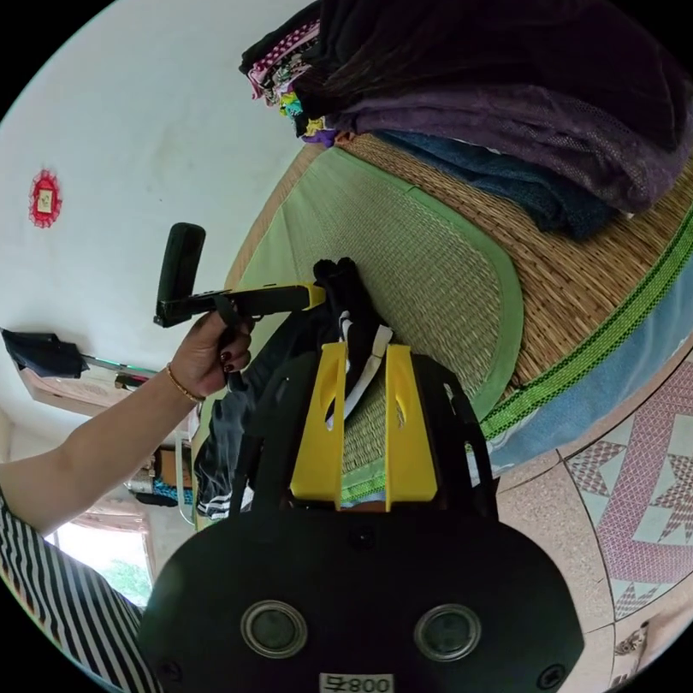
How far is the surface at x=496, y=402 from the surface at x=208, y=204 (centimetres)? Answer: 125.1 centimetres.
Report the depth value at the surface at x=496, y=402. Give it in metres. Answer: 0.158 metres.
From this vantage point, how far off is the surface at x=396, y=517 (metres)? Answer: 0.047 metres.
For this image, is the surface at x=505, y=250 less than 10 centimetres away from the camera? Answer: No.
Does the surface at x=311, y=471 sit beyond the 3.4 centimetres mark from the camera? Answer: Yes.
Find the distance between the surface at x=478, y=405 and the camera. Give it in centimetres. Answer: 16.7 centimetres.
